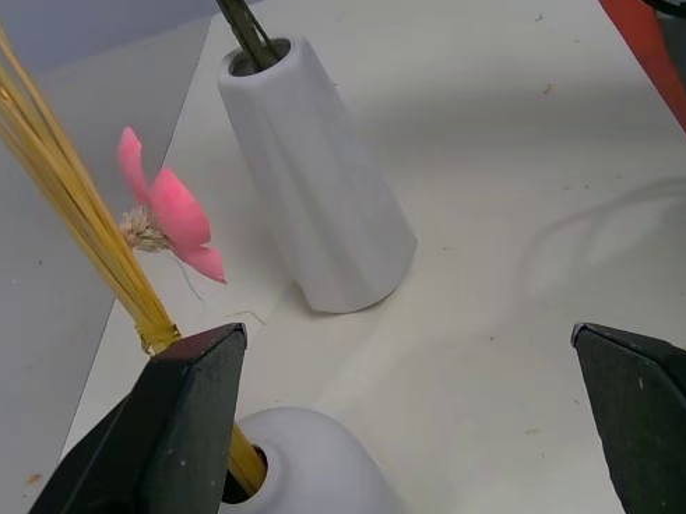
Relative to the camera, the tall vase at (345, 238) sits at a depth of 28.4 cm.
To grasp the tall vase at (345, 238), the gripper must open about 5.6 cm.
